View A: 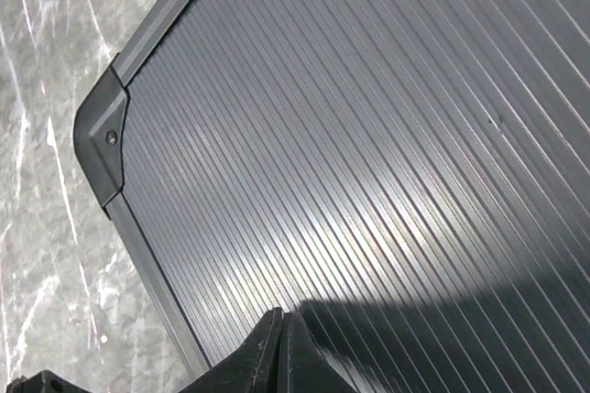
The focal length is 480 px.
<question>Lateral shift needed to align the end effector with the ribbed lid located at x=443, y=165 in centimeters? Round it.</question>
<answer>Right 4 cm.</answer>
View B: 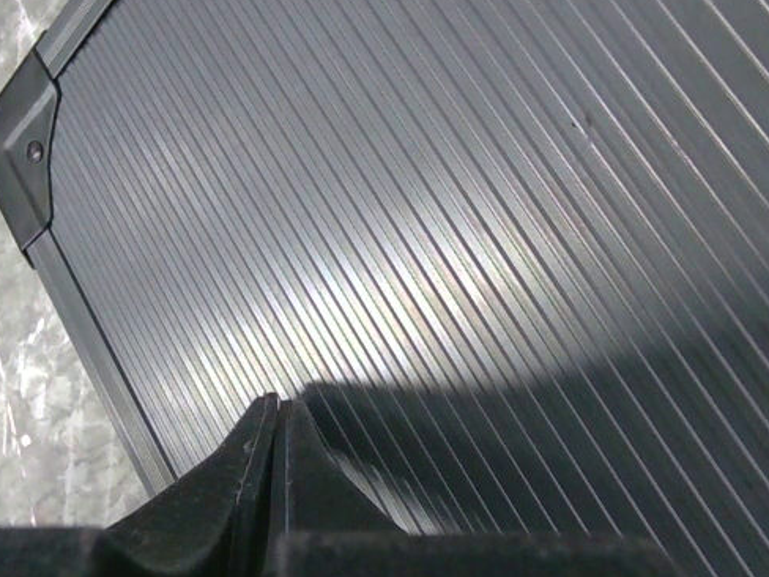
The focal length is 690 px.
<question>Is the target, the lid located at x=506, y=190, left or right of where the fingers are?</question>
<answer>Right.</answer>
